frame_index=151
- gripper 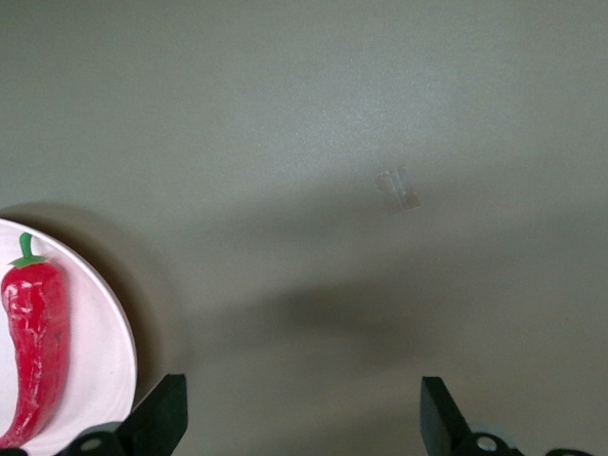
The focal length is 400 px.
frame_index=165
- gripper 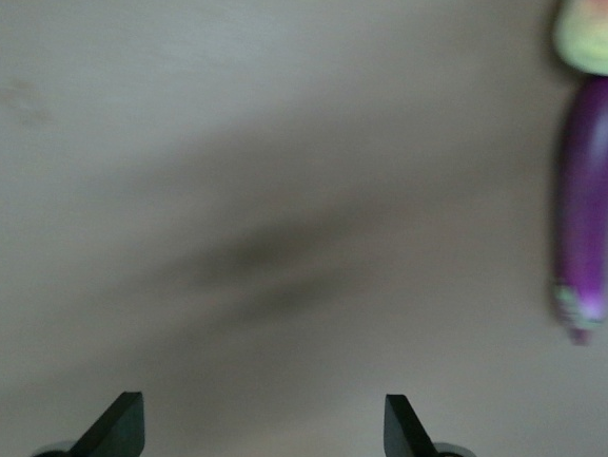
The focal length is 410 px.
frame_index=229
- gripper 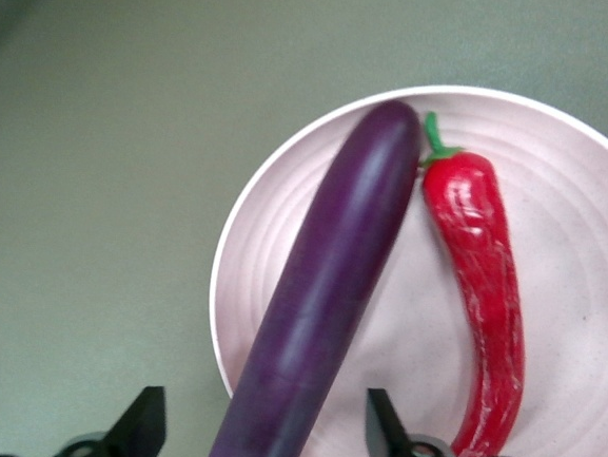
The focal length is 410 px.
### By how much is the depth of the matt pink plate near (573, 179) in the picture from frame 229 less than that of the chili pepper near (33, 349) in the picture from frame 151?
93 mm

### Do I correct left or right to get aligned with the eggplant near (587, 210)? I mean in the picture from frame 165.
Right

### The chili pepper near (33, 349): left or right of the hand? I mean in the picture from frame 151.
Left

